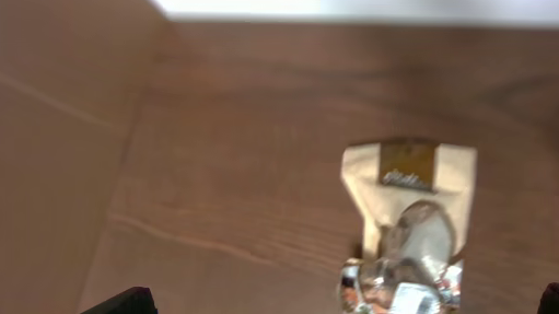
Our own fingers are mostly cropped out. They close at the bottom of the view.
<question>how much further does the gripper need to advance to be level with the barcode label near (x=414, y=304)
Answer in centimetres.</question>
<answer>20.8</answer>
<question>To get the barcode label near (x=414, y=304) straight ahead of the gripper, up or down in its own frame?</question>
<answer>down</answer>
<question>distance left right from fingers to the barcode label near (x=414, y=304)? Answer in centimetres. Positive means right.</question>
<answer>+9.6</answer>
